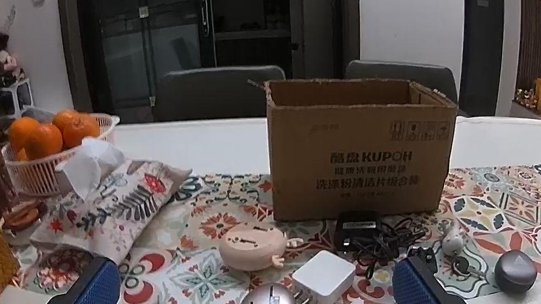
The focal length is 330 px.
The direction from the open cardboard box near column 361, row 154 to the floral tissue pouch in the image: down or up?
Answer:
Down.
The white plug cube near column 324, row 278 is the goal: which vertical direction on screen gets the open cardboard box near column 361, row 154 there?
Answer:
Down.
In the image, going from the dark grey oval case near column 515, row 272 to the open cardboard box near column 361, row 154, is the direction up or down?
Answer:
Up.
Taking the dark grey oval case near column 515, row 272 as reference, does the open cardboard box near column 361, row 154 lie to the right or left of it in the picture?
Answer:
Left.
